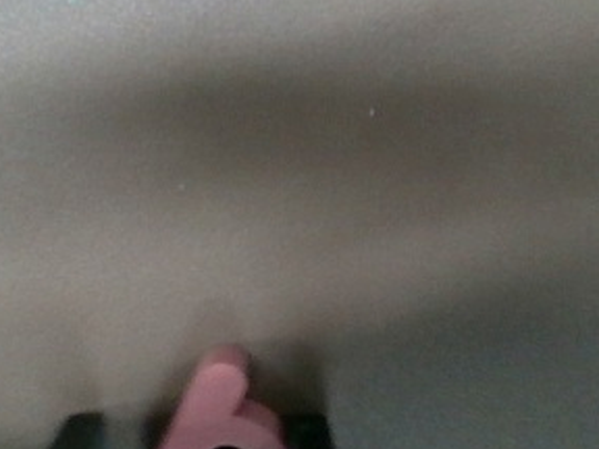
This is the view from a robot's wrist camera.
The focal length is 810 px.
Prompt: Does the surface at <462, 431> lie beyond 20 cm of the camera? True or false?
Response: false

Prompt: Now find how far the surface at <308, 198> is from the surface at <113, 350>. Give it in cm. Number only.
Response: 4.6

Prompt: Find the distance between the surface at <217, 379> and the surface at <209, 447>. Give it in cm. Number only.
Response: 1.2

